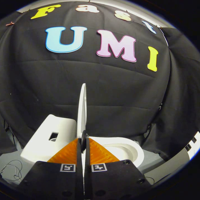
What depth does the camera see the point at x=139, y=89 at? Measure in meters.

Close to 0.835 m.

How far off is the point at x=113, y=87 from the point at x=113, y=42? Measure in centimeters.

The distance is about 45.8 cm.

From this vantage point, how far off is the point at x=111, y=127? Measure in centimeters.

Estimated at 91.5 cm.

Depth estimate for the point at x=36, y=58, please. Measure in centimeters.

The camera is 50.1 cm from the point at x=36, y=58.

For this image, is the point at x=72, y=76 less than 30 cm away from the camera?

no

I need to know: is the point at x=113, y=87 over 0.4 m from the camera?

yes

